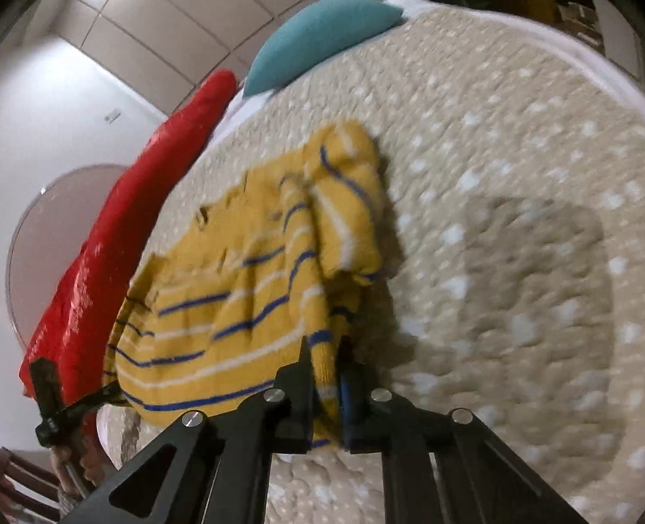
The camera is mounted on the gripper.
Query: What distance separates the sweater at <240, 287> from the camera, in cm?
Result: 19.6
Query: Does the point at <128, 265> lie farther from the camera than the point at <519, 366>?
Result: yes
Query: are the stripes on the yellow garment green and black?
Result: No, the stripes are blue and white.
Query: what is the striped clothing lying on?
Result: It's lying on the beige quilted bedding with pale spots.
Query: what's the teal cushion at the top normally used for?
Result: resting or supporting the head
